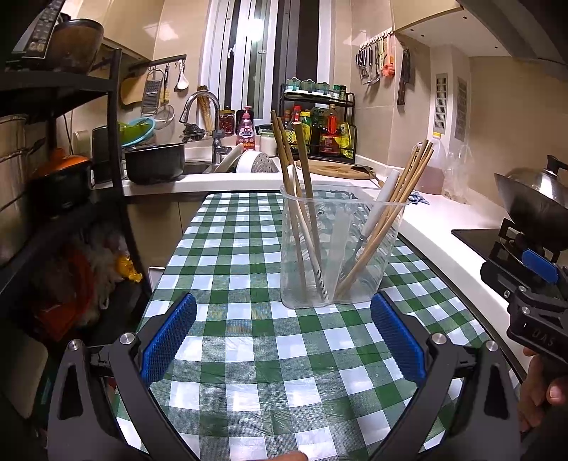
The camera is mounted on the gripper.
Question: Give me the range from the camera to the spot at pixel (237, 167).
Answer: 0.788 meters.

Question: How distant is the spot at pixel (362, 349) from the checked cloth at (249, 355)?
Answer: 0.128 meters.

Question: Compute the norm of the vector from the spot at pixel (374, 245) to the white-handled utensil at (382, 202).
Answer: 0.055 meters.

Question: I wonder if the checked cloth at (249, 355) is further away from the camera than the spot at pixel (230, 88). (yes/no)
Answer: No.

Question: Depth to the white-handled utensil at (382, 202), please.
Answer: 0.225 meters.

